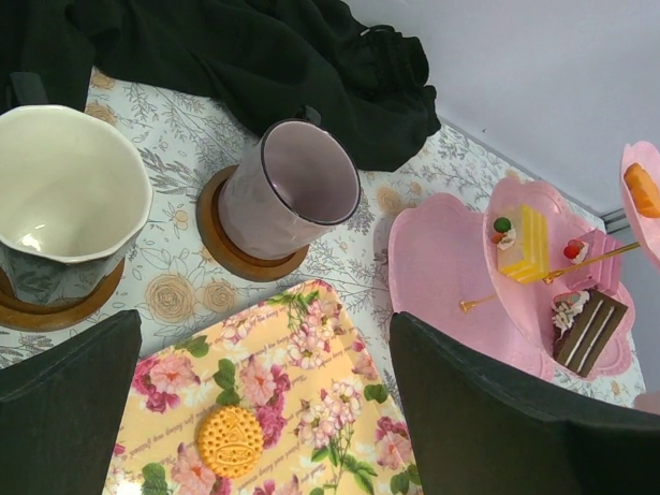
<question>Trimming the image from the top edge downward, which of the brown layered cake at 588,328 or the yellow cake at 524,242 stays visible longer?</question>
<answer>the brown layered cake</answer>
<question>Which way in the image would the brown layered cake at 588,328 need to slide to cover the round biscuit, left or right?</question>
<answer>left</answer>
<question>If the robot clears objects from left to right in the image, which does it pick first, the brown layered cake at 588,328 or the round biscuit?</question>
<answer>the round biscuit</answer>
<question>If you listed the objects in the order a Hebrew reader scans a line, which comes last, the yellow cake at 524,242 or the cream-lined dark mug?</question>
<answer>the cream-lined dark mug</answer>
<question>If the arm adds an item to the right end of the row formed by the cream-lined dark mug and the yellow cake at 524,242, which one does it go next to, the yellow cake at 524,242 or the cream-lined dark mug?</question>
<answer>the yellow cake</answer>
